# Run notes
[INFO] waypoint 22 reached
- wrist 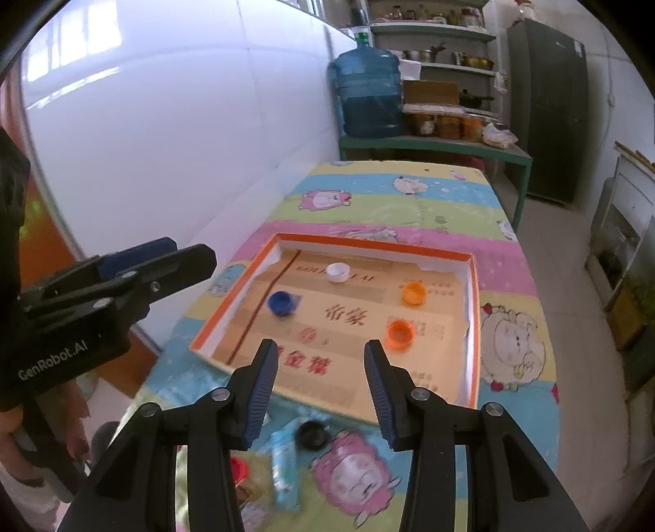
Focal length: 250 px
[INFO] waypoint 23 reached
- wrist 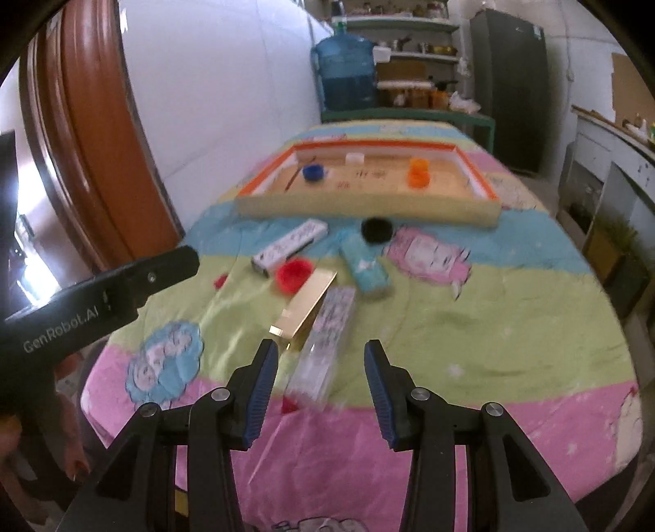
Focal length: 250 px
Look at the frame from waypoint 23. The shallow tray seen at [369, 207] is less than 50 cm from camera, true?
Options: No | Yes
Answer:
Yes
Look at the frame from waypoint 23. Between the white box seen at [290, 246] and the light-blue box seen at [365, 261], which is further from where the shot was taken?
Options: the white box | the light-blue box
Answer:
the white box
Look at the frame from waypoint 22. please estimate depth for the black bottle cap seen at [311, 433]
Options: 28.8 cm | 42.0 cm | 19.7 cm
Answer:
19.7 cm
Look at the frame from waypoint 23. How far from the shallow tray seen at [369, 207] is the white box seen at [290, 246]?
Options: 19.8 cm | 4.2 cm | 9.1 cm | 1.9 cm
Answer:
9.1 cm
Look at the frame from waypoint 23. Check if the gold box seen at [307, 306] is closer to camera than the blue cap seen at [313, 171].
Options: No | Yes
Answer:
Yes
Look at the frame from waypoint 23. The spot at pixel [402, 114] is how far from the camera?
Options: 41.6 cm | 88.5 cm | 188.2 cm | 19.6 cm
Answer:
88.5 cm
